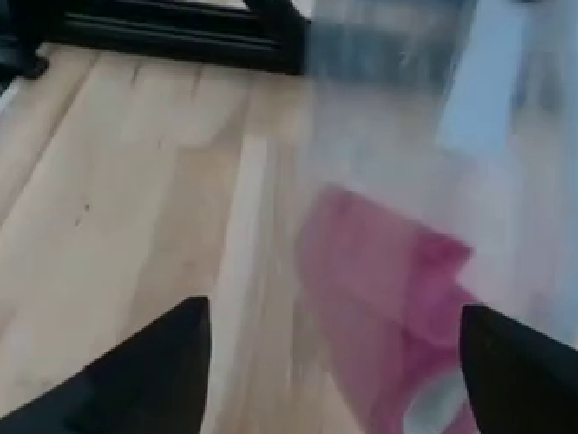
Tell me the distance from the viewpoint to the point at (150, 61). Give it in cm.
48.0
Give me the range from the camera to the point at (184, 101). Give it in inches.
17.4
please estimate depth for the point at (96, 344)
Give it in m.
0.282
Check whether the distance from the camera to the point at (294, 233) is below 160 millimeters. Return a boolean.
false
